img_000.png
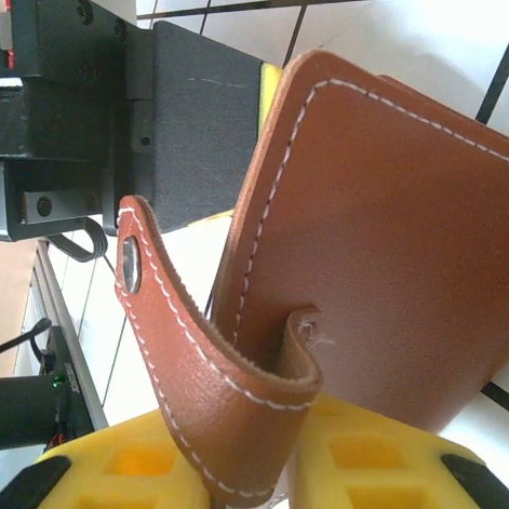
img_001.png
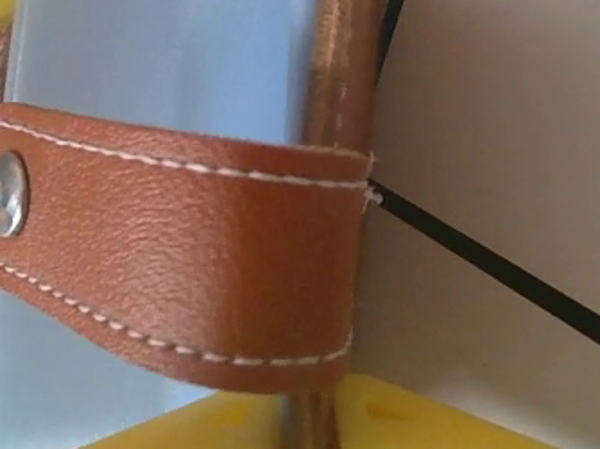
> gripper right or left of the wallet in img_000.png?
left
